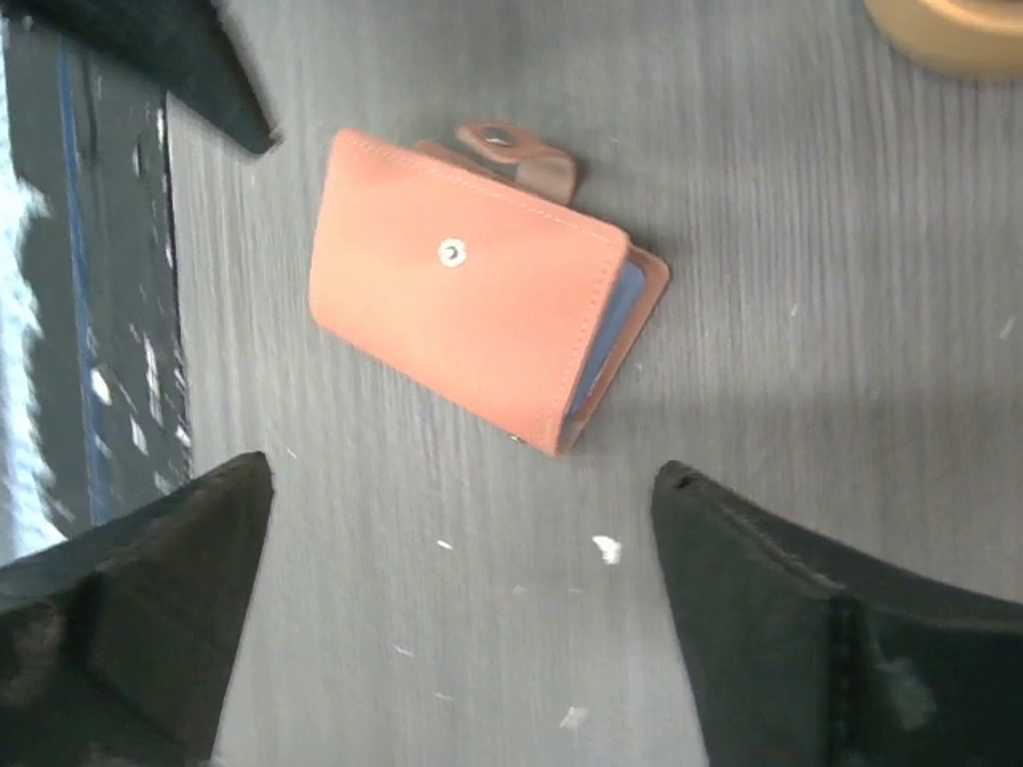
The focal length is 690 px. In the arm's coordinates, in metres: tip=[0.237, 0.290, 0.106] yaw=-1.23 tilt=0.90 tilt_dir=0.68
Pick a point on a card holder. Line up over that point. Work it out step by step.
Card holder: pixel (477, 283)
Spot straight below the gripper: (551, 440)
Gap right in the image ≈ -0.022 m
Gap up in the image ≈ 0.049 m
Image right, in the arm's axes = (cos(yaw), sin(yaw)) = (cos(-1.23), sin(-1.23)) = (0.334, -0.942)
Image up, in the arm's axes = (-sin(yaw), cos(yaw)) = (0.942, 0.334)
Move = gap right × image right + gap up × image up = -0.022 × (0.334, -0.942) + 0.049 × (0.942, 0.334) = (0.039, 0.037) m
Goal = tip + move = (0.237, 0.290) + (0.039, 0.037) = (0.276, 0.327) m
Distance to move = √(0.039² + 0.037²) = 0.054 m
Lined up before moving (within 0.02 m)? 0.054 ≥ 0.02, so no
